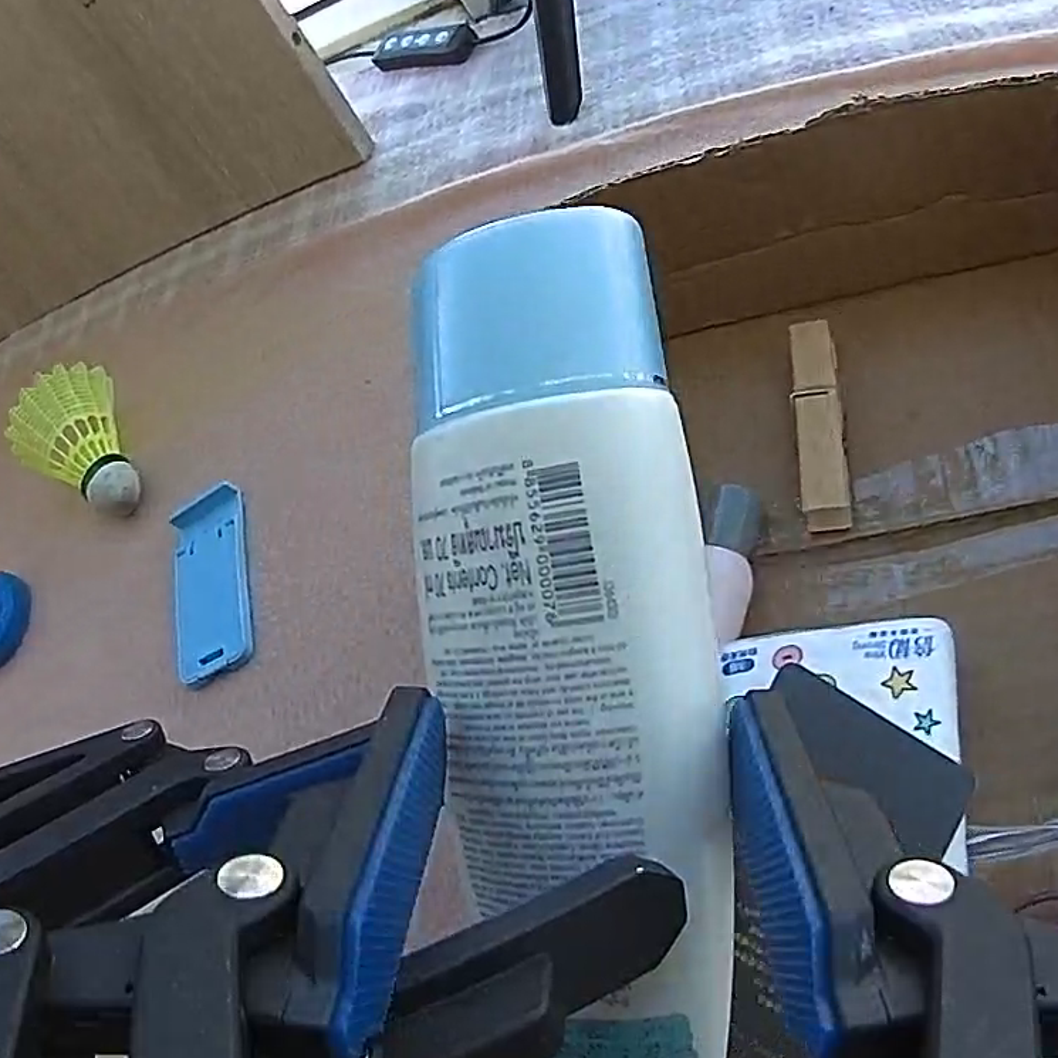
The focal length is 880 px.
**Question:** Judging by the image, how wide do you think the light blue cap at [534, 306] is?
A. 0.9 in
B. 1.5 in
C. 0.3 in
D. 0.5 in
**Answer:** B.

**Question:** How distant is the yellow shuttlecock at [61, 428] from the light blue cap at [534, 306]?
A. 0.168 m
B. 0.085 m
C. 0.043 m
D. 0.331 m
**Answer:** D.

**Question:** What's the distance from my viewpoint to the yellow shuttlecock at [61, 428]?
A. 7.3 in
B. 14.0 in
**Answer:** B.

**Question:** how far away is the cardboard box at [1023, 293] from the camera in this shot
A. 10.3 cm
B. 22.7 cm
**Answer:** B.

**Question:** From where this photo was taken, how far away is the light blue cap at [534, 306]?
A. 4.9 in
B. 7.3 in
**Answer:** A.

